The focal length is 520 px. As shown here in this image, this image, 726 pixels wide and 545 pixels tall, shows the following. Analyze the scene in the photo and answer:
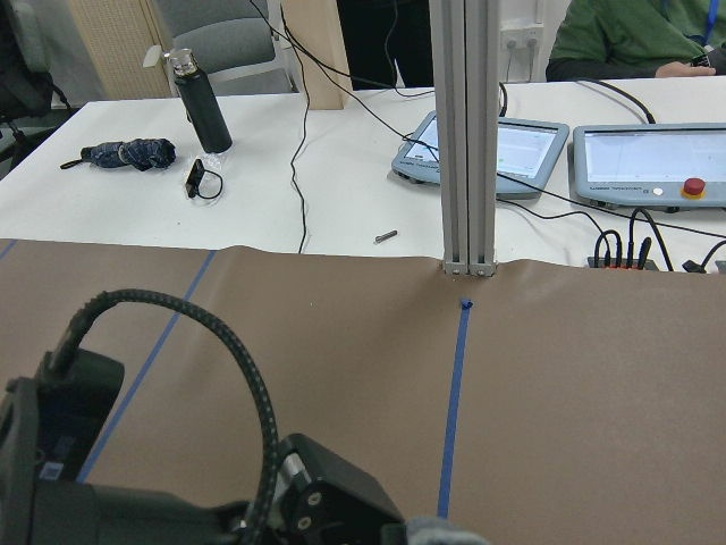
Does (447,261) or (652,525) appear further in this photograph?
(447,261)

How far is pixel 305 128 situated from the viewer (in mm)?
1247

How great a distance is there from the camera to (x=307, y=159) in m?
1.16

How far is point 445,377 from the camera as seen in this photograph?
60.4 centimetres

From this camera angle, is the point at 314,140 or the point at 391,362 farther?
the point at 314,140

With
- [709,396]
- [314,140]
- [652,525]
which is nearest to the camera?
[652,525]

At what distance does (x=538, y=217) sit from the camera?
91.3 centimetres

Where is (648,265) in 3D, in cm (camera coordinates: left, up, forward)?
(-41.5, 0.8, 76.6)

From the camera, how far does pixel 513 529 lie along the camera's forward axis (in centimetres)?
48.1

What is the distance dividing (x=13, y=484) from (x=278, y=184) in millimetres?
978

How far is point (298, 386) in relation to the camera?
628mm

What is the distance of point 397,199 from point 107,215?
2.062ft

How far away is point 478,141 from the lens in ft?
1.81

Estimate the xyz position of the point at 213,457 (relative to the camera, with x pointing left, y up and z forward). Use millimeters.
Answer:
(167, -206, 582)

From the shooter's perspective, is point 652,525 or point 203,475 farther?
point 203,475

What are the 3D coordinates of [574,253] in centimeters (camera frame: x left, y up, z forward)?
(-33.8, 2.7, 84.3)

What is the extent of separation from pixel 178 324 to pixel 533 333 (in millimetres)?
473

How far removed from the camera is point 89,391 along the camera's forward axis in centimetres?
22.9

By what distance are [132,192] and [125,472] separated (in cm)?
75.9

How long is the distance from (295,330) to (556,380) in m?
0.32

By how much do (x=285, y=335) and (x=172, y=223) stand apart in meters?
0.51

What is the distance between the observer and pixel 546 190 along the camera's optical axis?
95.4 cm

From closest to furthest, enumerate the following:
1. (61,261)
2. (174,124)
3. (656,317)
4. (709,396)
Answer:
(709,396)
(656,317)
(61,261)
(174,124)
